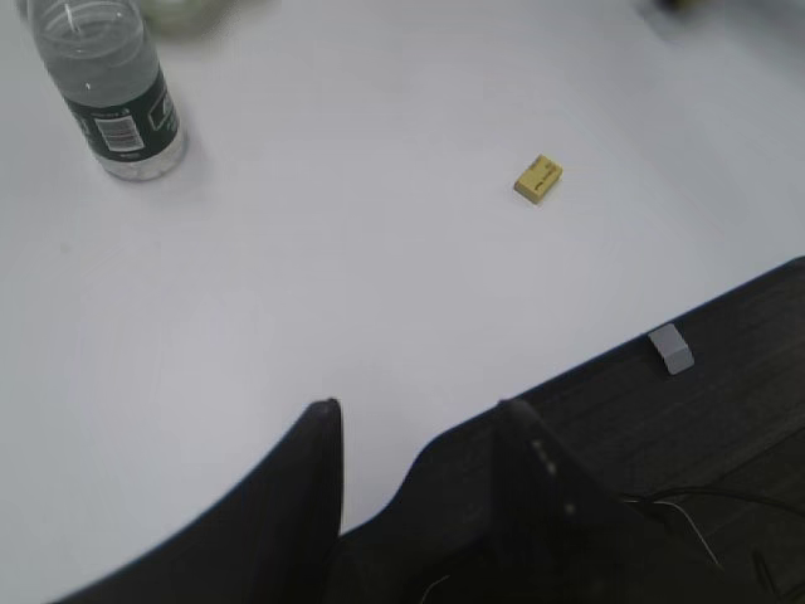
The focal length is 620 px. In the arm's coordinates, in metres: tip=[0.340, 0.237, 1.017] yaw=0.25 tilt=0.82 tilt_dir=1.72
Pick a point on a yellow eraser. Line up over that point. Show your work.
Yellow eraser: pixel (544, 173)
Where the gripper would land: (357, 528)
Offset right in the image ≈ 0.123 m
Offset up in the image ≈ 0.241 m
Image right, in the arm's axes = (cos(yaw), sin(yaw)) = (cos(0.25), sin(0.25)) = (0.969, 0.247)
Image up, in the arm's axes = (-sin(yaw), cos(yaw)) = (-0.247, 0.969)
Move = offset right * image right + offset up * image up = 0.123 * (0.969, 0.247) + 0.241 * (-0.247, 0.969) = (0.060, 0.264) m
New position = tip + move = (0.340, 0.237) + (0.060, 0.264) = (0.400, 0.501) m
Length of the move = sqrt(0.060^2 + 0.264^2) = 0.271 m
Lined up already (within 0.02 m)? 0.271 >= 0.02, so no
